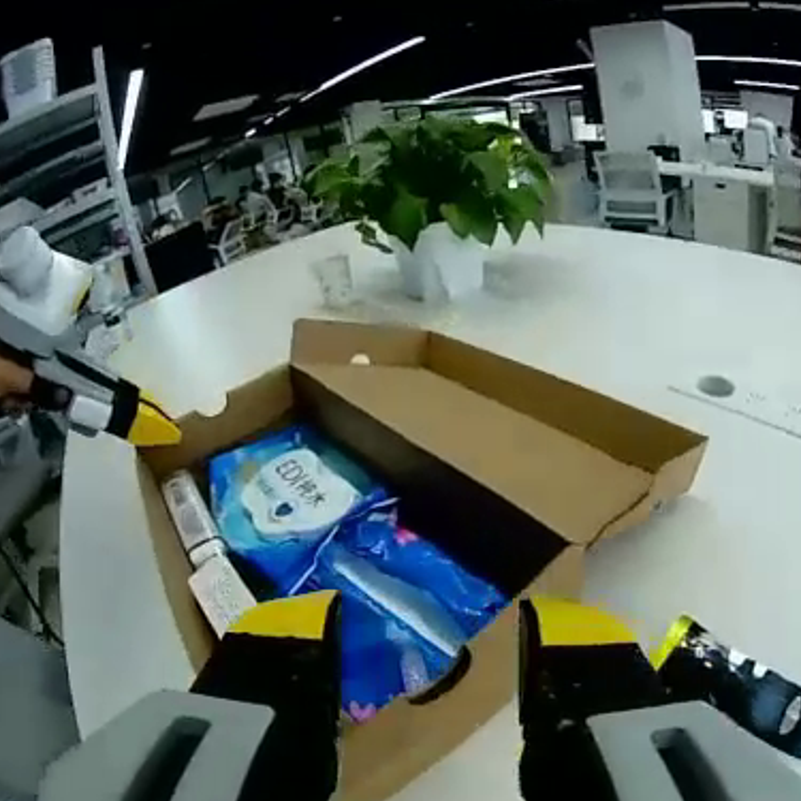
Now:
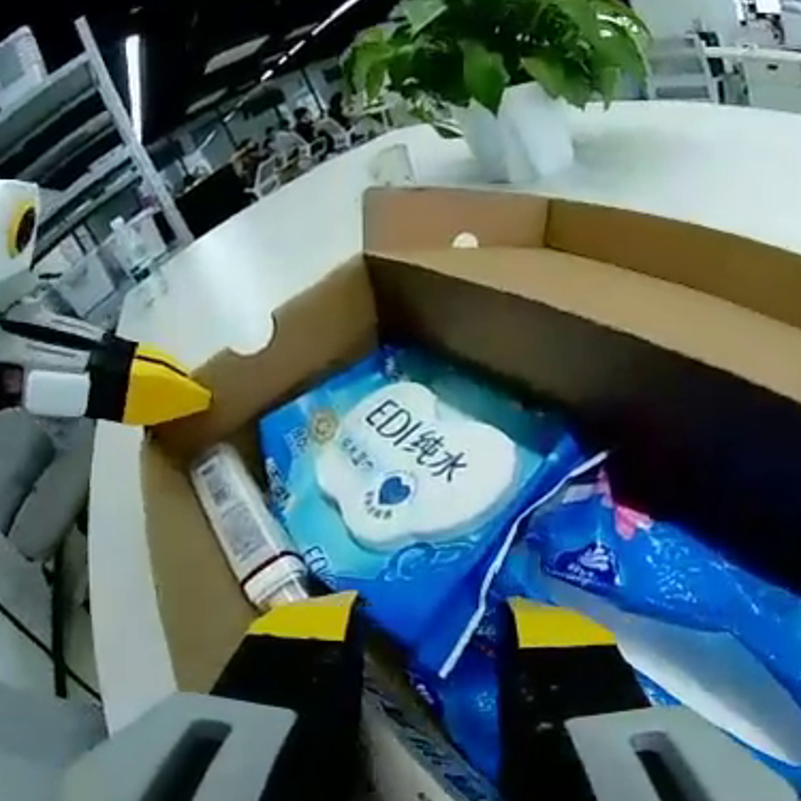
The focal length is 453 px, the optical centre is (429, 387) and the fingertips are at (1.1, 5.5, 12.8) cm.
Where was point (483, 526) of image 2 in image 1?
[326, 530]
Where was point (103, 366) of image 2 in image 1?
[120, 402]
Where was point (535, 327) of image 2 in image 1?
[378, 431]
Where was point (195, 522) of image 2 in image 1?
[162, 513]
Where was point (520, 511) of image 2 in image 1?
[341, 521]
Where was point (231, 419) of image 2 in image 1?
[192, 455]
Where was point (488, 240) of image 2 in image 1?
[377, 359]
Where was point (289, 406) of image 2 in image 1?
[230, 454]
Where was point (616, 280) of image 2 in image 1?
[449, 402]
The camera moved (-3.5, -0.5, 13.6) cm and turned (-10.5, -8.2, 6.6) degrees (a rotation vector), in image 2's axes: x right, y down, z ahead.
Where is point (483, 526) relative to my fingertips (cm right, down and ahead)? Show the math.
Same point in image 1: (326, 530)
Lens distortion: too large to triangulate
Depth ~ 15.2 cm
Right of the camera ~ 1.9 cm
Down from the camera ~ 4.8 cm
From the fingertips = (right, down, depth) - fingertips = (1.9, 4.8, 15.2) - (1.1, 5.5, 12.8) = (0.8, -0.7, 2.4) cm
Between the fingers? no
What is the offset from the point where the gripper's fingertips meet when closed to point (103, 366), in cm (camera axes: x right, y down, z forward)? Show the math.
Same point in image 1: (120, 402)
Lens distortion: too large to triangulate
Depth ~ 16.2 cm
Right of the camera ~ -14.4 cm
Down from the camera ~ -1.0 cm
From the fingertips = (right, down, depth) - fingertips = (-14.4, -1.0, 16.2) - (1.1, 5.5, 12.8) = (-15.5, -6.5, 3.4) cm
Between the fingers? no
